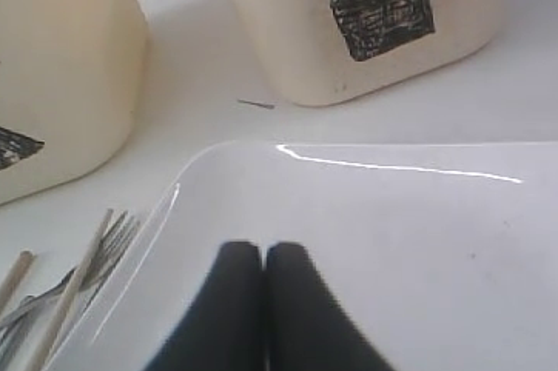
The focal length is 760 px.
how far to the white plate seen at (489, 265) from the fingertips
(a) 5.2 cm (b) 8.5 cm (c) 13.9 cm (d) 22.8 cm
d
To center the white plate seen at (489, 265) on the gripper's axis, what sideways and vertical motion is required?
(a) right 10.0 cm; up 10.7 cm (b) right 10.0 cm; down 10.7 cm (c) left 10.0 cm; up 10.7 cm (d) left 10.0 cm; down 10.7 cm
b
